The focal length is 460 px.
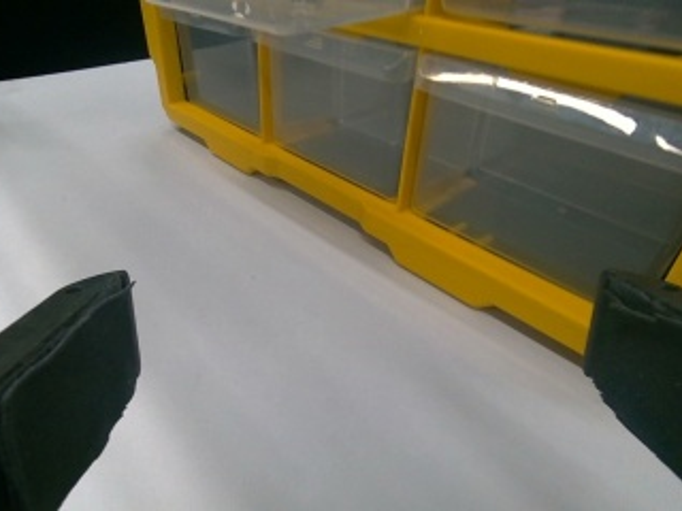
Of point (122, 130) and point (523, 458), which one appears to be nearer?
point (523, 458)

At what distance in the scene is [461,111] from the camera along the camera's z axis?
0.679 ft

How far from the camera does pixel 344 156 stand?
0.277m

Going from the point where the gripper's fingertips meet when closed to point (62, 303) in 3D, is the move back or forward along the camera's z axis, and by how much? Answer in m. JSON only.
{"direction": "back", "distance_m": 0.041}

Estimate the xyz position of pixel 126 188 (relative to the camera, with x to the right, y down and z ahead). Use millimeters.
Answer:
(-148, -46, 311)

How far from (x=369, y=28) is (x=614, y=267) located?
14.8cm

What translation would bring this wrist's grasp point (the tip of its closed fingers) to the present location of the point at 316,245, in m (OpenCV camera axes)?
(-0.017, -0.012, 0.153)

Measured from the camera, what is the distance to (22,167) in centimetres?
33.0

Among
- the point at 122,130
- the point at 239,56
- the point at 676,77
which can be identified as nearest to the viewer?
the point at 676,77

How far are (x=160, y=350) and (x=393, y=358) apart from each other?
0.100 m

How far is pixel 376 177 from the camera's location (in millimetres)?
262

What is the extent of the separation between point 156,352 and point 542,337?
0.561ft

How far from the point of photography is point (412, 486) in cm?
15.5

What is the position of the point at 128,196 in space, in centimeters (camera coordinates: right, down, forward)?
(-14.1, -3.9, 30.1)

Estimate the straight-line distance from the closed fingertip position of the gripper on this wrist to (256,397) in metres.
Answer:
0.091

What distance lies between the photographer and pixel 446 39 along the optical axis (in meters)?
0.191

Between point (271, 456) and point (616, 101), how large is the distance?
17.1cm

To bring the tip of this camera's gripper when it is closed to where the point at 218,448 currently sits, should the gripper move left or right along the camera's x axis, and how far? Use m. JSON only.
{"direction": "left", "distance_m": 0.046}

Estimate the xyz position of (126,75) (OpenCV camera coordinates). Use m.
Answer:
(-0.253, -0.213, 0.531)

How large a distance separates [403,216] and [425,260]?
0.088 feet

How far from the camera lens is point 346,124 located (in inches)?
10.47

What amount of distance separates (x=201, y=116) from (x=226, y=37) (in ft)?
0.232

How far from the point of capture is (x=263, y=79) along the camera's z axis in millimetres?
292

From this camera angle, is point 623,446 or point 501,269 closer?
point 623,446

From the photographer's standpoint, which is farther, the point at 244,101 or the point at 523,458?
the point at 244,101

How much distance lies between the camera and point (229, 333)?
8.13 inches

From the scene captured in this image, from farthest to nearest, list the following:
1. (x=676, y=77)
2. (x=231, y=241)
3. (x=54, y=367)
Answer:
(x=231, y=241)
(x=676, y=77)
(x=54, y=367)
